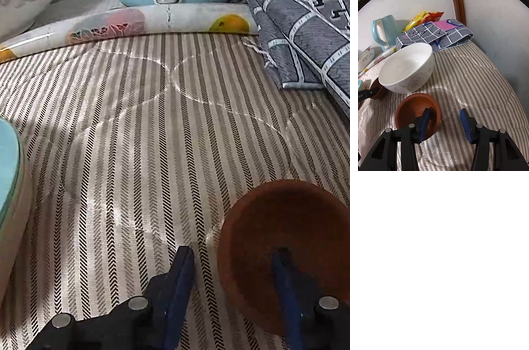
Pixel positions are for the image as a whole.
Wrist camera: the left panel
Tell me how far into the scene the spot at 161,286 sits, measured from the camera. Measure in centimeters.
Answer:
9.1
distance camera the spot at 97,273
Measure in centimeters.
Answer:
12.3
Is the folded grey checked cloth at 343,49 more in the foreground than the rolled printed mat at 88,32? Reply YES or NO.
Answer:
YES
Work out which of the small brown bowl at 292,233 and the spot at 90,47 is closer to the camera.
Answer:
small brown bowl at 292,233
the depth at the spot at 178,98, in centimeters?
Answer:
18.7
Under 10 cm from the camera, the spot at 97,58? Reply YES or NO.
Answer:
NO
